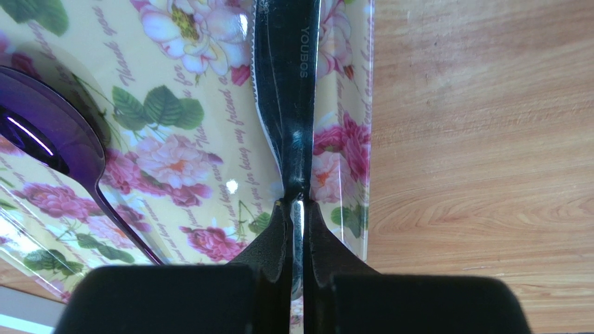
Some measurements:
Q1. Compute the depth of the spot at pixel (144, 147) in camera coordinates. Give it in cm. Just the number.
A1. 13.0

Q2. At what distance from the camera does the purple spoon at (49, 118) appear in cm? Just the number.
A2. 10.6

Q3. At what distance from the camera does the spot at pixel (571, 13) appear in cm? Just the number.
A3. 9.0

Q4. Which one is more in the foreground, the spot at pixel (167, 112) or the spot at pixel (96, 22)?
A4. spot at pixel (96, 22)

Q5. the spot at pixel (213, 234) vs the spot at pixel (355, 75), which is further away
A5. spot at pixel (213, 234)

